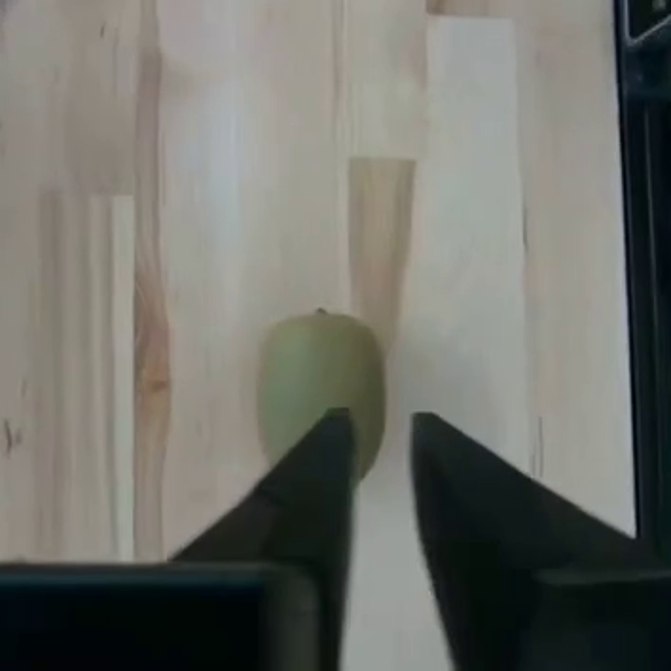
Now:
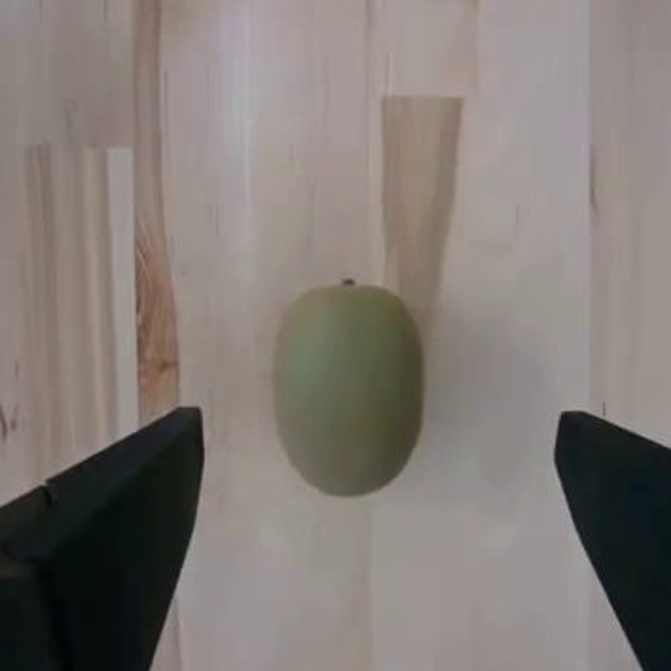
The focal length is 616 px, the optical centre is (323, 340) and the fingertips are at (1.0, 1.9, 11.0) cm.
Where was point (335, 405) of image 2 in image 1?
[311, 413]
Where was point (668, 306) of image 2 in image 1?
[590, 336]
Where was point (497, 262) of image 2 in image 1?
[445, 295]
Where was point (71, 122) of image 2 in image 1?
[79, 171]
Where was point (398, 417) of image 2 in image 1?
[364, 427]
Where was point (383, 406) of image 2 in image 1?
[352, 414]
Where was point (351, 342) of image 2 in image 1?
[324, 359]
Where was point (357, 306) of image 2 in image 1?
[328, 330]
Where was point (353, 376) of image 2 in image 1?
[326, 388]
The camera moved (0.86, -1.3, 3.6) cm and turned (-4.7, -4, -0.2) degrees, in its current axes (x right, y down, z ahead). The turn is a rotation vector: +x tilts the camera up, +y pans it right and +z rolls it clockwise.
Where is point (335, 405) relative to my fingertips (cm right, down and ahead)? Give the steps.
Match in image 1: (311, 413)
Lens distortion: small
Without the rotation = (311, 413) rotated by (4.7, 4, 0.2) degrees = (354, 362)
Shift in y = 362 - 405 = -43 px
Pixels from centre = 362 - 340 = 22 px
Depth = (focal length × move down - pixels from centre × move ahead) / shift = (616 × (-1.3) - 22 × 3.6) / (-43) = (-800.8 - 79.2) / (-43) = -880 / (-43) = 20.5 cm
Right of the camera = (x - centre x) × depth / focal length = (335 - 323) × 20.5 / 616 = 0.4 cm
Down from the camera = (y - centre y) × depth / focal length = (405 - 340) × 20.5 / 616 = 2.2 cm
Offset = (right, down, depth) - fingertips = (0.4, 2.2, 20.5) - (1.0, 1.9, 11.0) = (-0.6, 0.3, 9.5) cm
Between the fingers? no
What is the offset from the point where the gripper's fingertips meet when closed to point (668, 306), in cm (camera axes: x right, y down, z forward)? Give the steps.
Match in image 1: (590, 336)
Lens distortion: small
Without the rotation = (590, 336) rotated by (4.7, 4, 0.2) degrees = (644, 285)
Shift in x = 644 - 668 = -24 px
Pixels from centre = 644 - 323 = 321 px
Depth = (focal length × move right - pixels from centre × move ahead) / shift = (616 × 0.86 - 321 × 3.6) / (-24) = (529.76 - 1155.6) / (-24) = -625.84 / (-24) = 26.1 cm
Right of the camera = (x - centre x) × depth / focal length = (668 - 323) × 26.1 / 616 = 14.6 cm
Down from the camera = (y - centre y) × depth / focal length = (306 - 340) × 26.1 / 616 = -1.4 cm
Offset = (right, down, depth) - fingertips = (14.6, -1.4, 26.1) - (1.0, 1.9, 11.0) = (13.6, -3.3, 15.1) cm
Between the fingers? no
